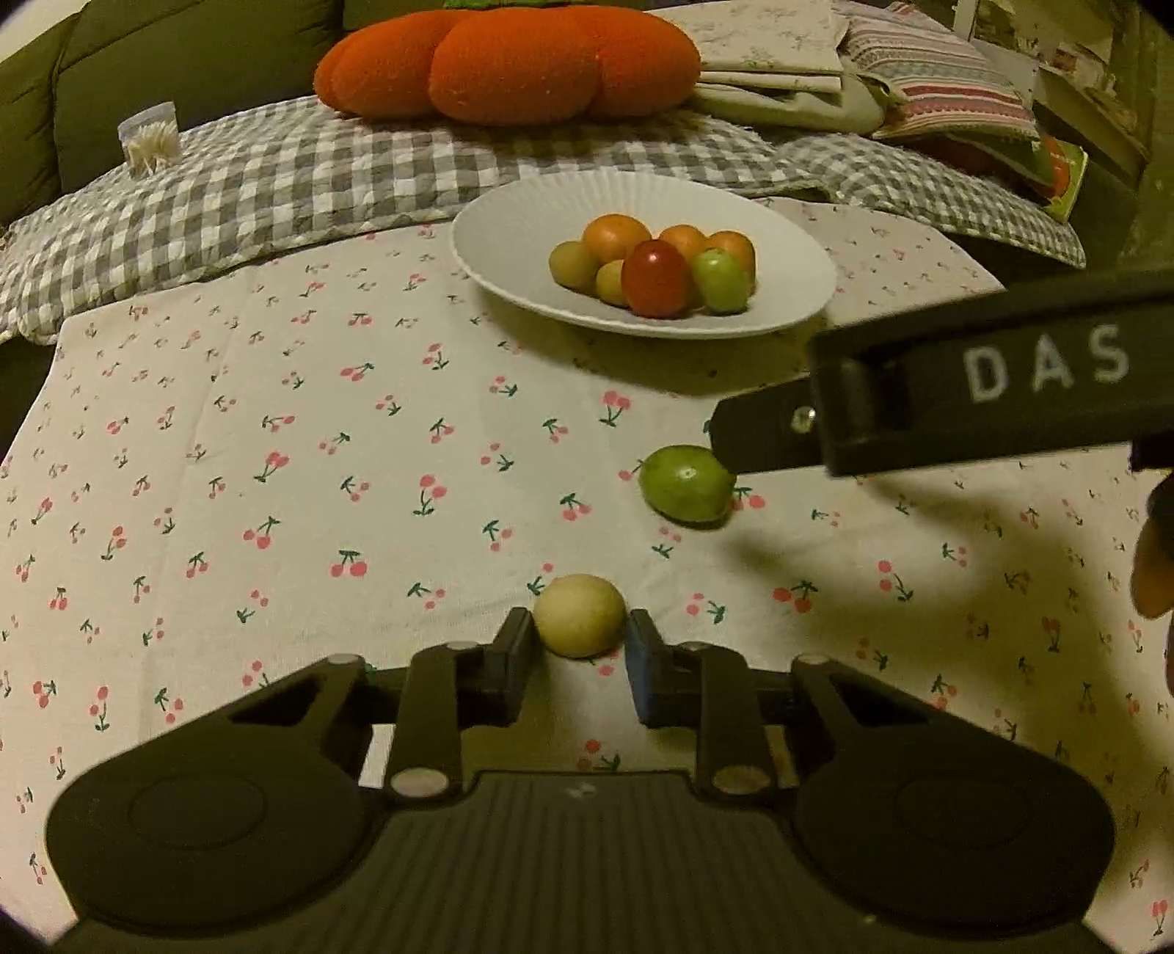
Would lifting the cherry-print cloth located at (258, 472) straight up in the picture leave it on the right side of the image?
no
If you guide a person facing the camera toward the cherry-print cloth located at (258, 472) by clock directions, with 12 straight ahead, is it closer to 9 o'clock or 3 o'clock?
3 o'clock
